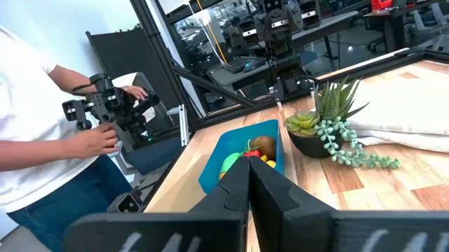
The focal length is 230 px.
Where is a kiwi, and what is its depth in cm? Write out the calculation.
Pixel: (264, 142)
Edge pixels: (262, 136), (262, 155)
Size in the image = 155 - 136 = 19 px
Real size ≈ 3.7 cm
Distance = focal length × real size / size in the image = 230 × 3.7 / 19 = 44.8 cm
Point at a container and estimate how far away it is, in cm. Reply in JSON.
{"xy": [233, 141], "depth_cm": 50.0}
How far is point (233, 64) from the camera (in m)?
1.50
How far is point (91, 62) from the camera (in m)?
2.94
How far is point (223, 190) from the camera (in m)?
0.07
